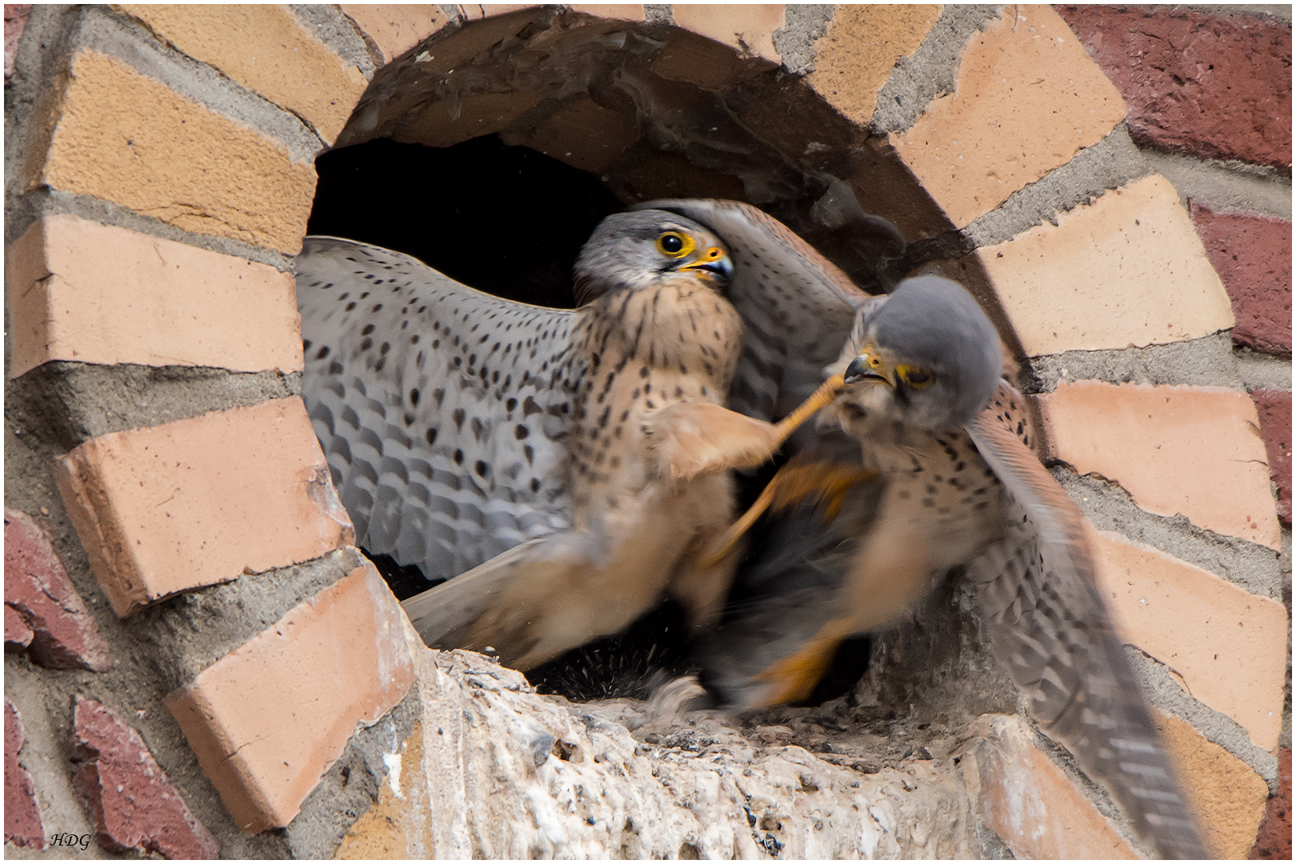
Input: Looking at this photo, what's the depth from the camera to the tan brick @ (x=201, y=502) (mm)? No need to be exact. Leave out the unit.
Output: 595
